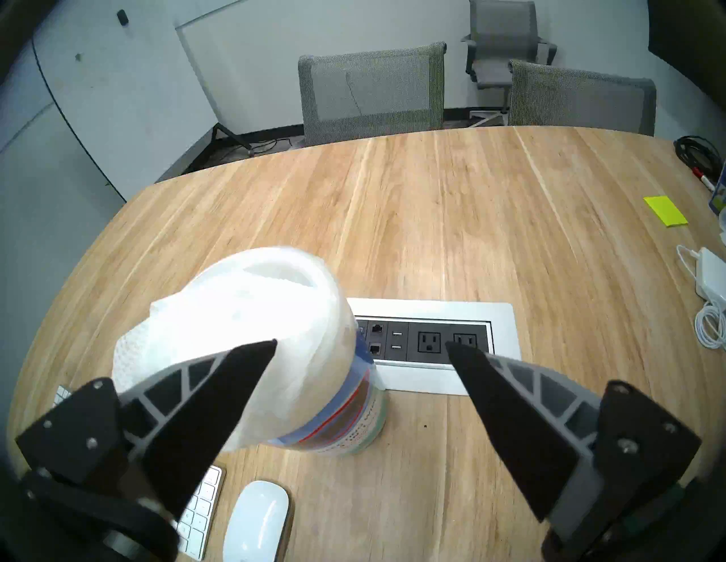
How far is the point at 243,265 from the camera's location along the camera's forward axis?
0.525ft

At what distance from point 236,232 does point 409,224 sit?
342 millimetres

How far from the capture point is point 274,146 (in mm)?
2498

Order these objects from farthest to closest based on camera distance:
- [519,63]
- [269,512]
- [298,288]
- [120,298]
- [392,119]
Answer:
[392,119] → [519,63] → [120,298] → [269,512] → [298,288]

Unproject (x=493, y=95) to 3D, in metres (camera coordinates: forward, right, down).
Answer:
(1.925, 1.034, -1.371)

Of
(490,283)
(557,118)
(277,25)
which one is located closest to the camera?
(490,283)

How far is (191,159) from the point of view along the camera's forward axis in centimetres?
222.1

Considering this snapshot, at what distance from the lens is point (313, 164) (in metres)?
0.658

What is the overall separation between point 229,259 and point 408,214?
1.223 feet

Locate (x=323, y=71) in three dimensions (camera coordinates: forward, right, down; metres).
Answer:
(0.766, -0.107, -0.608)

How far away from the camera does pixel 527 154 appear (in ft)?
1.768

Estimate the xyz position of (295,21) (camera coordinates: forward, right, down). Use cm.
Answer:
(171.4, -46.1, -183.8)

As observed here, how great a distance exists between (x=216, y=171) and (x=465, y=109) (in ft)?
6.824

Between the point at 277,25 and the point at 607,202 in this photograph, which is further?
the point at 277,25

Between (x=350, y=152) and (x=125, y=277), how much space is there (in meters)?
0.587

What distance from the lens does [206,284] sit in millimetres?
153

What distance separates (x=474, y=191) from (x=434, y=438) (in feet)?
1.360

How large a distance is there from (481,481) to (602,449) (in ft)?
0.851

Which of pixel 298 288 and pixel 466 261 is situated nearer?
pixel 298 288

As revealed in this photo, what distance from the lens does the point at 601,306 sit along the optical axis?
31.3 centimetres

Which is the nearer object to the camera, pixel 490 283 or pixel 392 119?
pixel 490 283

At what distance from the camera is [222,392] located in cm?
7.9

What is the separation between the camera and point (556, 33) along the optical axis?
1.368 metres
